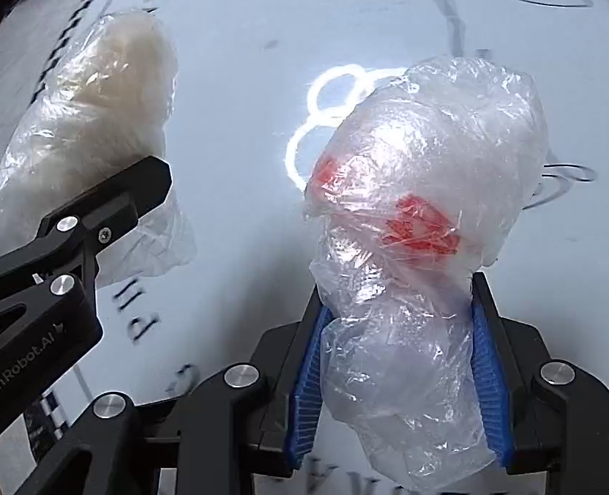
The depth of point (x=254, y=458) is 0.071 m.
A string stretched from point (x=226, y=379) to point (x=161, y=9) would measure 0.351 m.
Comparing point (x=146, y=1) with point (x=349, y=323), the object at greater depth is point (x=146, y=1).
